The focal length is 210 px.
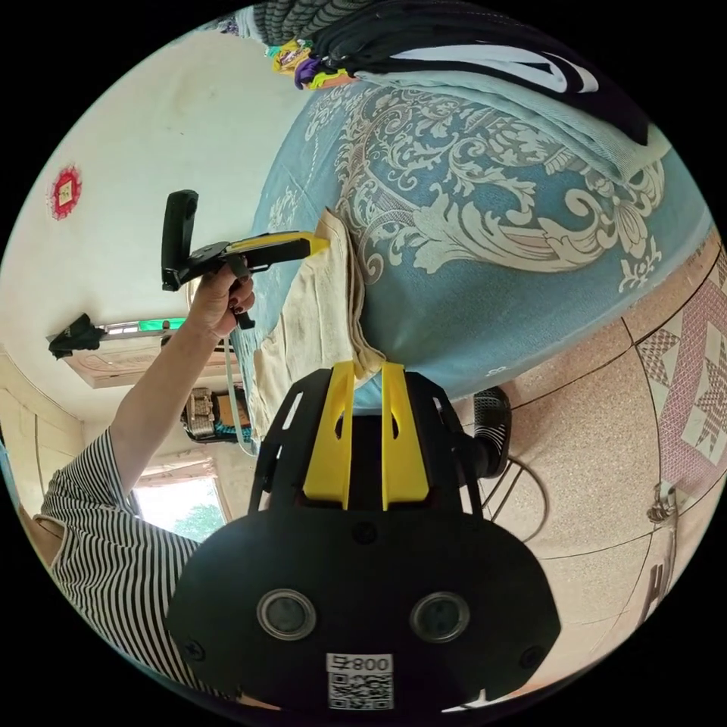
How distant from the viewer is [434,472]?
0.210ft

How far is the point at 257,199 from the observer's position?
0.575 metres

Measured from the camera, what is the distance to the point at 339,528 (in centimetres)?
4.5

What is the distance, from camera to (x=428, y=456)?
69 mm

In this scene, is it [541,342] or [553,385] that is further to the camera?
[553,385]

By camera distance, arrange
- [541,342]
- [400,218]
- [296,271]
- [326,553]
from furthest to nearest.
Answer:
[296,271] → [400,218] → [541,342] → [326,553]

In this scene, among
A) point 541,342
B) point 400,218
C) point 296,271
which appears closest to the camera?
point 541,342

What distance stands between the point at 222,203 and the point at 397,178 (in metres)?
0.786

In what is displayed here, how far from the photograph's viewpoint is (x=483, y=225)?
9.4 centimetres

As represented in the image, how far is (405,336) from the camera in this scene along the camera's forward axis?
0.154m

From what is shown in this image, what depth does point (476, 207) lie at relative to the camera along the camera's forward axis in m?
0.094

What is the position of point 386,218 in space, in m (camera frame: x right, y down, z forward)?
(0.018, -0.129, 0.155)

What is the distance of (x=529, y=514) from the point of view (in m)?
0.414

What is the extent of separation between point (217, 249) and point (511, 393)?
25.35 inches

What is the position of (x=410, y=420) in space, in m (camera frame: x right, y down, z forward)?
(0.018, 0.021, 0.083)

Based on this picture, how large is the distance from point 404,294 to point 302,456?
128 millimetres

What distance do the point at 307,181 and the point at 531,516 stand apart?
3.191 ft

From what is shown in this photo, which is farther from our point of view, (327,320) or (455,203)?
(327,320)

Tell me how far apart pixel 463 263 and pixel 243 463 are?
10.626ft

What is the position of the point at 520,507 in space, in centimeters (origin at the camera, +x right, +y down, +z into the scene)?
(44.8, 39.7, 43.9)

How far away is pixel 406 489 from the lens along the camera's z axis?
0.061 metres

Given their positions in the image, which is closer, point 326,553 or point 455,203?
point 326,553

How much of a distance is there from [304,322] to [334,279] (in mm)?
95
